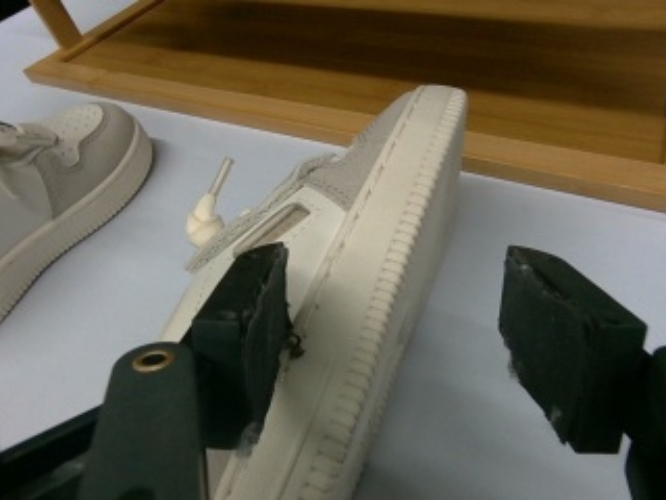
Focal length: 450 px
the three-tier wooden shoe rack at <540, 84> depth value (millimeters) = 251
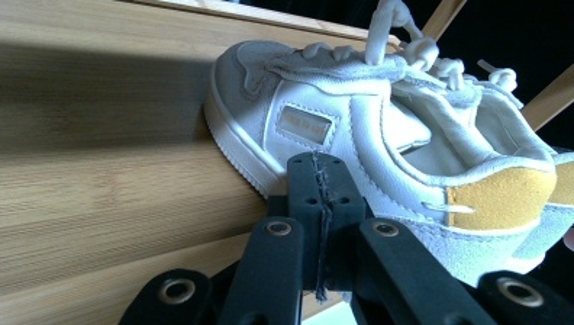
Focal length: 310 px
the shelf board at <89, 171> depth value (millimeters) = 118
